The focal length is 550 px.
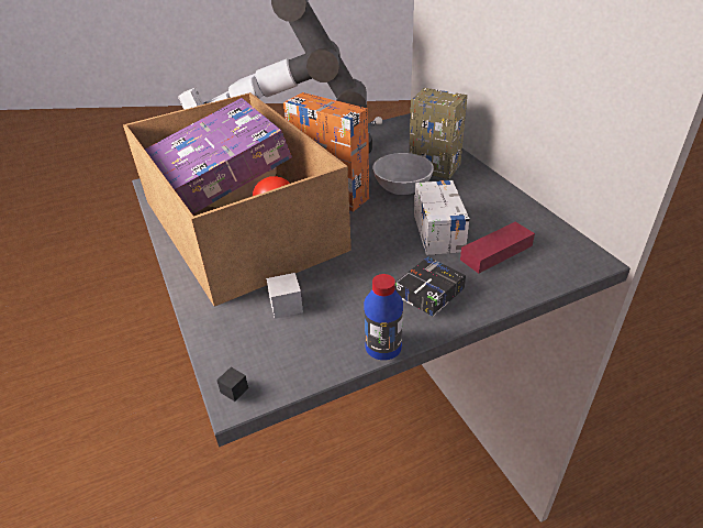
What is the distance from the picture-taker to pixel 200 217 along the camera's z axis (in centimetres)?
78.5

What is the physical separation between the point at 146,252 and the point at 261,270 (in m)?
1.73

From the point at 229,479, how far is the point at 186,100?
105.2 centimetres

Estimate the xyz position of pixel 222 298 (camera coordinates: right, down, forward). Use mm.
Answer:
(-208, 56, 886)

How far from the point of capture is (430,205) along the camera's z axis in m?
0.96

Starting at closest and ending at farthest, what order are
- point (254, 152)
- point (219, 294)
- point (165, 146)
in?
point (219, 294) → point (254, 152) → point (165, 146)

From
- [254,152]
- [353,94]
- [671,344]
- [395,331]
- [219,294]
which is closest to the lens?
[395,331]

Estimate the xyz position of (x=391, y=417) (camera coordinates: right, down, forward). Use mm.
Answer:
(126, 483, 1733)

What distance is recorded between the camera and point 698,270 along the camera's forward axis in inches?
87.71

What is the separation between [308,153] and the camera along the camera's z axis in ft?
3.23

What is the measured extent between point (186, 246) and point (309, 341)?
0.890ft

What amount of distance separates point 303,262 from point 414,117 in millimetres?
406

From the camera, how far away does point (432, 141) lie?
3.720ft

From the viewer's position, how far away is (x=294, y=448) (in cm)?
166.1

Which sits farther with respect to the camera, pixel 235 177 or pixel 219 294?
pixel 235 177

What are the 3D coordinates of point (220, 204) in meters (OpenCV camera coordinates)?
(-0.245, -0.112, 1.029)

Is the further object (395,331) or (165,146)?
(165,146)

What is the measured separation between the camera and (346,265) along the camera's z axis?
3.133 ft

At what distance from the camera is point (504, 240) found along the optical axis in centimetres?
95.0

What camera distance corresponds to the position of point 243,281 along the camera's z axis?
89.0cm

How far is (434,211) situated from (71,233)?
7.188 ft

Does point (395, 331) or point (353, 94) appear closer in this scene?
point (395, 331)

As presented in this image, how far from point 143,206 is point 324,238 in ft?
1.42
